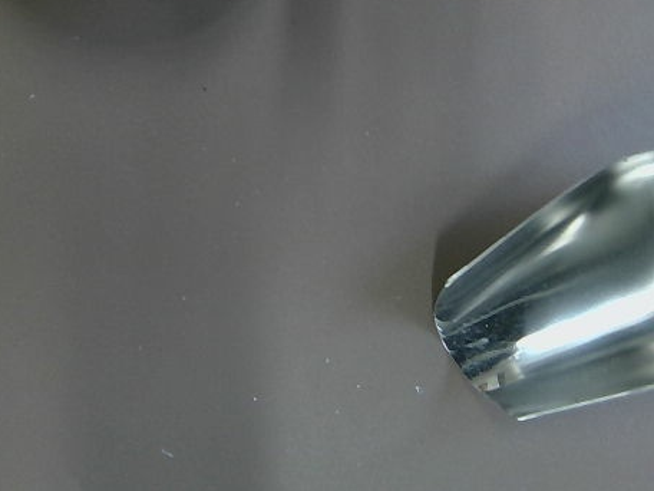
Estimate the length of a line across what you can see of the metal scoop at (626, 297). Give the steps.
Real size ≈ 9.5 cm
Opposite edges: (594, 175), (650, 387)
Apparent size = √((650 - 594)² + (387 - 175)²) = 219 px
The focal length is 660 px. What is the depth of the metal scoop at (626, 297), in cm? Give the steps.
Depth = focal length · real size / apparent size = 660 · 9.5 / 219 = 28.6 cm
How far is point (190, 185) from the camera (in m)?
0.30
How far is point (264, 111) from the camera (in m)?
0.30
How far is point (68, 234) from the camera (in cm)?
30.3
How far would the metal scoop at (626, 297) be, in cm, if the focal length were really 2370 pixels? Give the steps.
Depth = focal length · real size / apparent size = 2370 · 9.5 / 219 = 102.8 cm
